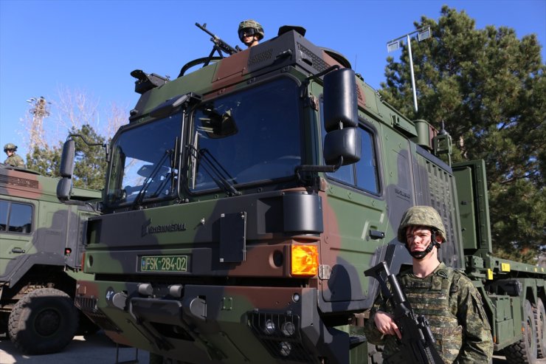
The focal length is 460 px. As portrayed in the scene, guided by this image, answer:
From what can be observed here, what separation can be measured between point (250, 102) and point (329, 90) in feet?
2.75

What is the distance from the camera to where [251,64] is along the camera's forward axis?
3656 mm

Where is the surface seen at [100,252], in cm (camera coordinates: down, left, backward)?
(63, 152, -411)

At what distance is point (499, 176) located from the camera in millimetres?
11914

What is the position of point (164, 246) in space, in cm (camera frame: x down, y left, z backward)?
(50, 83, -354)

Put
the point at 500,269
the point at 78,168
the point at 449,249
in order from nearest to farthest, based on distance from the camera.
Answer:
the point at 449,249 → the point at 500,269 → the point at 78,168

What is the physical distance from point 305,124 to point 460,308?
5.01ft

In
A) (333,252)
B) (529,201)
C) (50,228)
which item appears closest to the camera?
(333,252)

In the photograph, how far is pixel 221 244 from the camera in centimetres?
311

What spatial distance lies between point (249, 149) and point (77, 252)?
6.12 metres

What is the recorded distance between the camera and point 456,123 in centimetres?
1214

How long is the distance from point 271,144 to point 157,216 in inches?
42.5

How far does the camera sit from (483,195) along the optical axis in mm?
6195

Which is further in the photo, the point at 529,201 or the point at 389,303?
the point at 529,201

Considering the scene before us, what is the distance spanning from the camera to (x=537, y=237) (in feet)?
35.9

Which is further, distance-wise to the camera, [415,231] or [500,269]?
[500,269]

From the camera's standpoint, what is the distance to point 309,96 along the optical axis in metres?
3.21

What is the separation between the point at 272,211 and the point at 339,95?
84 cm

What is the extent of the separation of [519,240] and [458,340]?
33.3ft

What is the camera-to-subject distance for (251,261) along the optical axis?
299cm

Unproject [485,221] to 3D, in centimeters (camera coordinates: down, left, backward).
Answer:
(51, -279, -609)

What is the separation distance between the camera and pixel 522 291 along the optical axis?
254 inches
